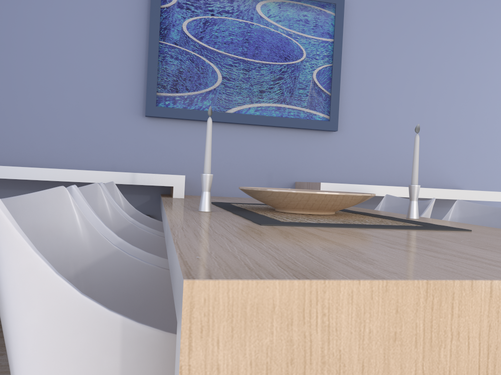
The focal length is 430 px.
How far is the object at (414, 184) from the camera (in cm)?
158.5
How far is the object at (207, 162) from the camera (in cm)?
142.3
